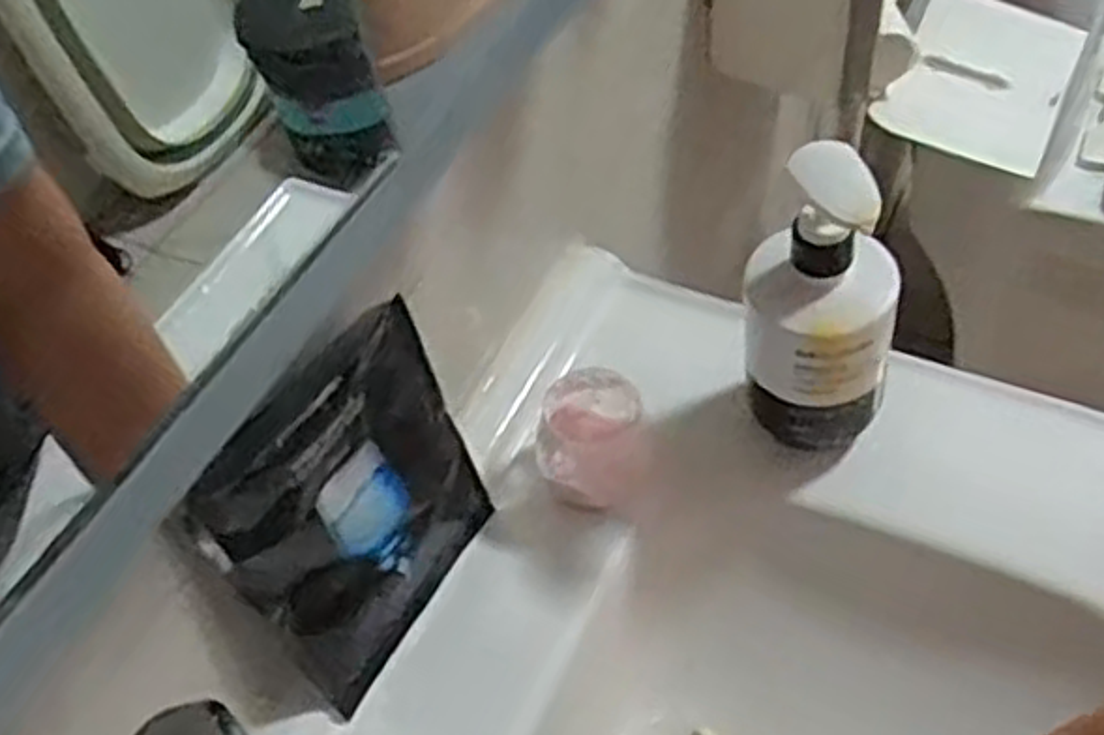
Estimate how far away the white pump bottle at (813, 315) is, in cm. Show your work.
Edges: (848, 144), (797, 449)
True span: about 15.7 cm
Apparent span = sqrt((848 - 797)^2 + (449 - 144)^2) = 309 px
Focal length: about 1130 px
Depth = focal length * true span / apparent span = 1130 * 15.7 / 309 = 57.4 cm
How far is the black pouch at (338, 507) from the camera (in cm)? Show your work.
Edges: (188, 532), (422, 339)
True span: about 14.2 cm
Apparent span = sqrt((422 - 188)^2 + (532 - 339)^2) = 303 px
Depth = focal length * true span / apparent span = 1130 * 14.2 / 303 = 53.0 cm
